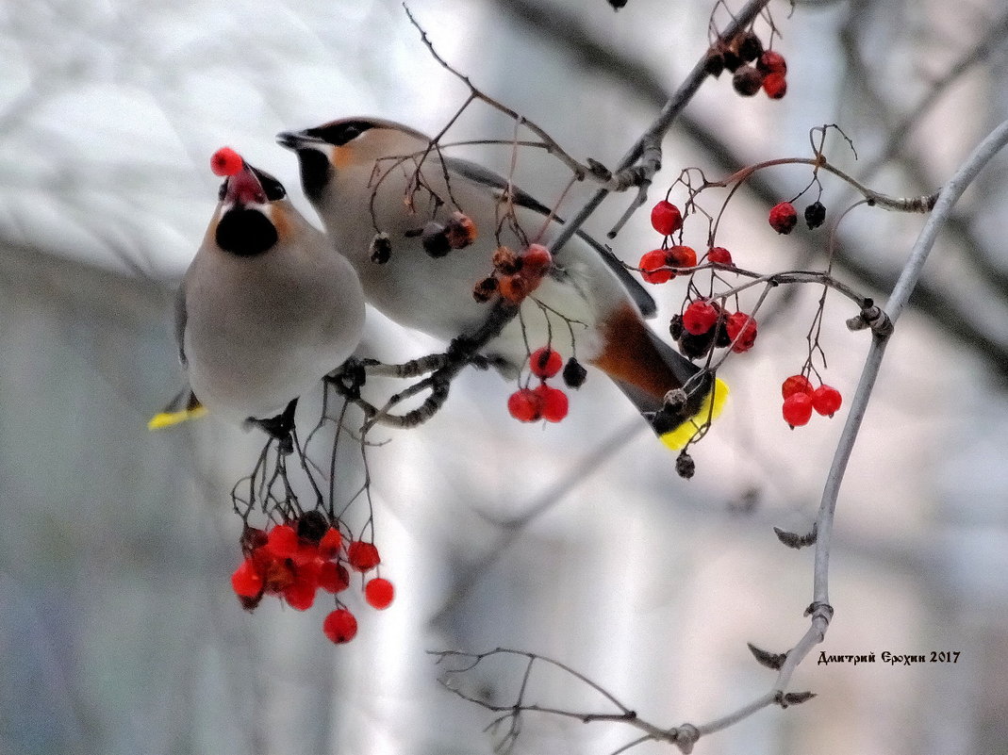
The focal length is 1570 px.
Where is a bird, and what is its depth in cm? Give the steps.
Pixel: (437, 284)
Opposite edges: (282, 132), (718, 410)
Size in the image = sqrt((718 - 282)**2 + (410 - 132)**2) = 517 px
True size ~ 19.1 cm
Depth = focal length * true size / size in the image = 1570 * 19.1 / 517 = 58.0 cm
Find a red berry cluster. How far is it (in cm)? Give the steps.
Pixel: (307, 568)
Opposite edges: (245, 554), (392, 589)
Size in the image = sqrt((392 - 245)**2 + (589 - 554)**2) = 151 px
True size ~ 5.0 cm
Depth = focal length * true size / size in the image = 1570 * 5.0 / 151 = 52.0 cm
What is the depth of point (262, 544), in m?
0.520
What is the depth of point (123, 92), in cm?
81.0
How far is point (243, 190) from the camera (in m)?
0.507
